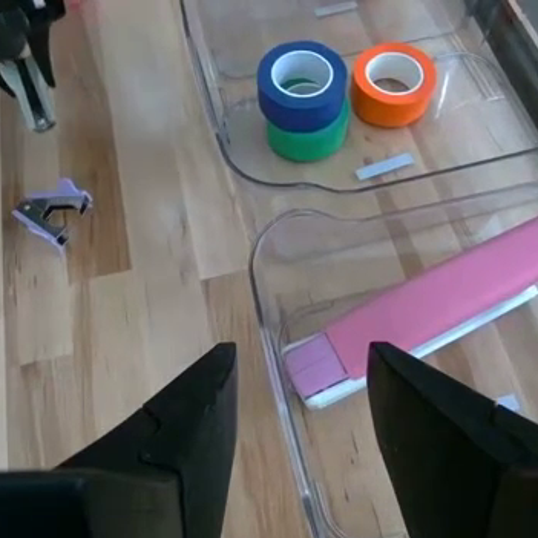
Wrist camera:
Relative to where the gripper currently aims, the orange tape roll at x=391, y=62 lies 3.5 inches to the right and 3.0 inches up.
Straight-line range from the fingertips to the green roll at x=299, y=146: 10.7 inches.
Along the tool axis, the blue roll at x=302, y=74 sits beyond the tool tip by 11.2 inches.
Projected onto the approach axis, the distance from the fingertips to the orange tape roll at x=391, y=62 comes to 12.5 inches.
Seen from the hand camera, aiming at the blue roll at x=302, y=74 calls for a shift up.
